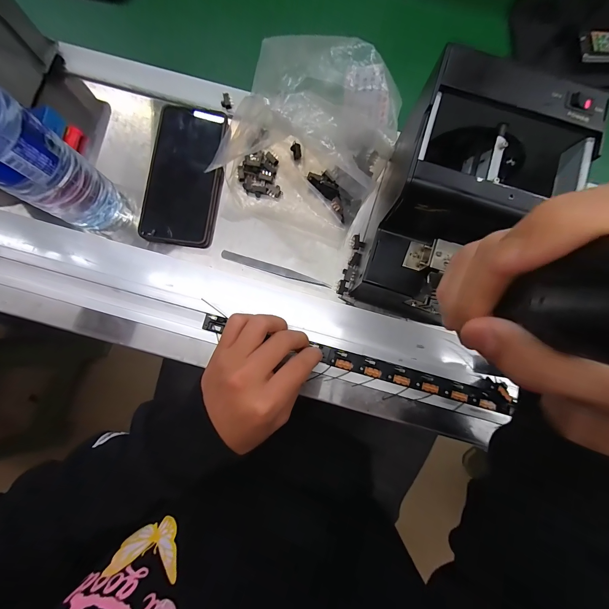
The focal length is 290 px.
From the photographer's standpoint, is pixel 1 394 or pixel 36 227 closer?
pixel 36 227

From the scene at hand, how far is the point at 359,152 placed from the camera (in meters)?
0.361

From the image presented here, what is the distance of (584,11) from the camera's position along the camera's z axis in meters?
0.370

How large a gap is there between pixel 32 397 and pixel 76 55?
1177 millimetres

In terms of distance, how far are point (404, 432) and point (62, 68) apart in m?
0.655

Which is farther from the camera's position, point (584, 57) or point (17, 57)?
point (584, 57)

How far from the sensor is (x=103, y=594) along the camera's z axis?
0.180 m

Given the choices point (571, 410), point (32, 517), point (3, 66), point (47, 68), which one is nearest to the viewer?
point (571, 410)

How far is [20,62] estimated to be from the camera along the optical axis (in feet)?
1.086

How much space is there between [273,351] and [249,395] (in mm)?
41

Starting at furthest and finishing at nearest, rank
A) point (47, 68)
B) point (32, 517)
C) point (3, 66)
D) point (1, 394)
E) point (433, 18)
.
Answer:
point (1, 394)
point (433, 18)
point (47, 68)
point (3, 66)
point (32, 517)

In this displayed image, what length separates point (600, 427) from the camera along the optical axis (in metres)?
0.161

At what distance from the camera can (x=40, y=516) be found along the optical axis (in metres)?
0.228

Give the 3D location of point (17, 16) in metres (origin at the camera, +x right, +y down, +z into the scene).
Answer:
(-0.312, -0.314, 0.320)

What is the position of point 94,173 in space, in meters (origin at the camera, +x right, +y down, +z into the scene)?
(-0.217, -0.135, 0.303)

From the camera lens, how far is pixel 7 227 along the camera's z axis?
0.423 meters

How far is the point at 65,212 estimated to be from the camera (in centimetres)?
30.7

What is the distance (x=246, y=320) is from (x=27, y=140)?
215mm

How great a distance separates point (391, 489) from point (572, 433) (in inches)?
11.15

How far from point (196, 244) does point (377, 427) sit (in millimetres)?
353

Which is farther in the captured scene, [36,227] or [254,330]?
[36,227]

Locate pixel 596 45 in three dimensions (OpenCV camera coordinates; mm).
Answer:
(363, -321, 364)

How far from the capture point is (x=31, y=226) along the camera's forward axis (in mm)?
449
